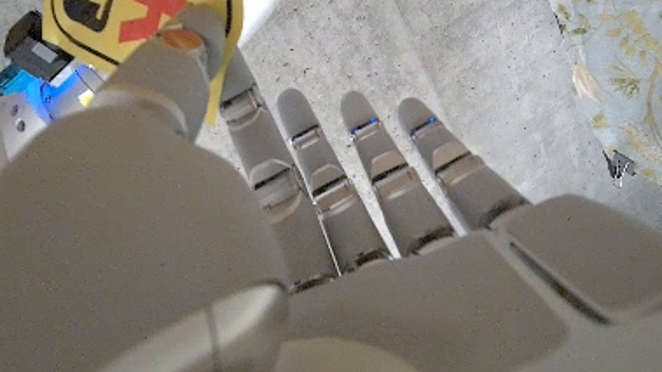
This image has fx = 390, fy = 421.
Input: between the surface at 460,123 and the surface at 344,70 which is further from camera
Output: The surface at 460,123.
Input: Is the surface at 549,114 in front of the surface at 172,212, as seen from the camera? True or false?
Output: False.
Input: distance from camera to the surface at 379,70? Answer in centimetres.
Output: Roughly 80.3cm.
Input: Estimate the distance from the camera to the surface at 538,0. Answer in centimetres.
Output: Roughly 85.4cm.
Input: Depth reading at the surface at 488,163? Answer in centimetres.
Output: Roughly 97.0cm.
